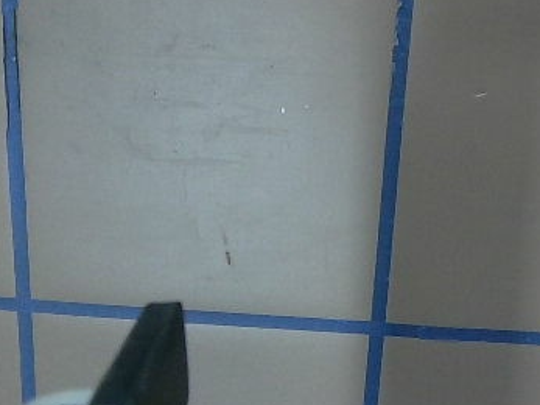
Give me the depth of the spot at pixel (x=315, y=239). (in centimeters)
The spot at pixel (x=315, y=239) sits about 48.0 centimeters away.

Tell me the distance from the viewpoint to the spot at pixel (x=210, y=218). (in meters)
0.484 meters.

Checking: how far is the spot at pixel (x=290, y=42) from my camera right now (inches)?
17.2 inches, roughly.

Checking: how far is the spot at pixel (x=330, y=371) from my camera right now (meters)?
Approximately 0.512 meters.

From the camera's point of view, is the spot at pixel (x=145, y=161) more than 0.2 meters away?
Yes.

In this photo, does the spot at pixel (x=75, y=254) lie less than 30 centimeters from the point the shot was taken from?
No.

